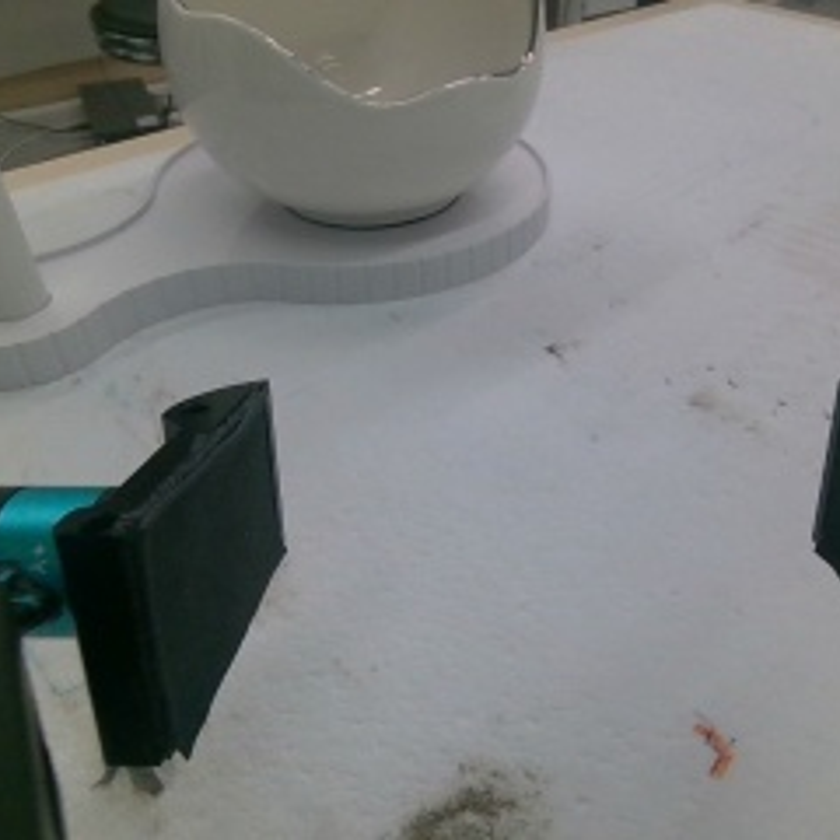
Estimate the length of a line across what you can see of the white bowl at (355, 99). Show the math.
Real size ~ 11.8 cm
Opposite edges: (183, 113), (526, 113)
Apparent size = 526 - 183 = 343 px
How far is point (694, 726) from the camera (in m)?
0.157
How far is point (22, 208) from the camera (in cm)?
32.8
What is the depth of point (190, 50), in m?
0.241
